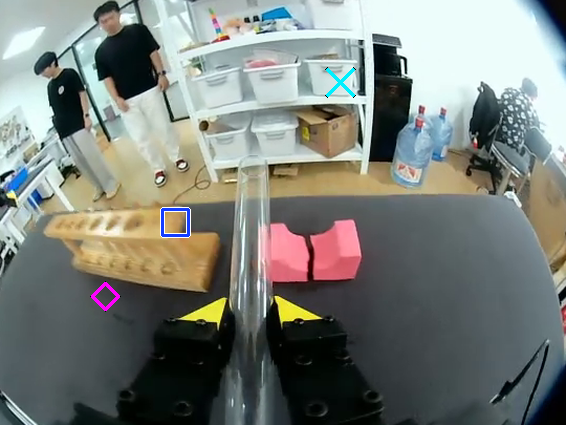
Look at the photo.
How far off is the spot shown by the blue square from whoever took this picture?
~15.7 cm

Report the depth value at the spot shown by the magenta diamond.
~19.4 cm

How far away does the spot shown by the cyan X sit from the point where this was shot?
~110.1 cm

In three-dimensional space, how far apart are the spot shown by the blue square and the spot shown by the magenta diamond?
~17.0 cm

